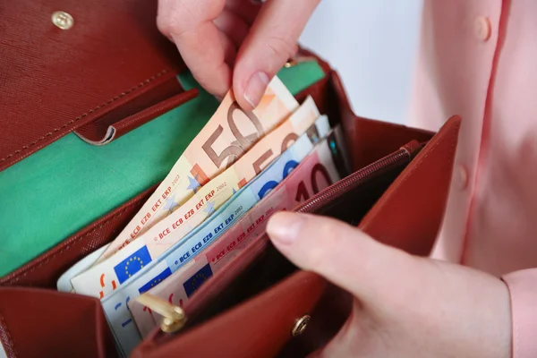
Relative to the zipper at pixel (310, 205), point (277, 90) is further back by 6.7 cm.
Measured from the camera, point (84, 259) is 32.8 cm away.
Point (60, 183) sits 33.4 cm from the camera.
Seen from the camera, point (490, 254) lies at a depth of 43.2 cm.
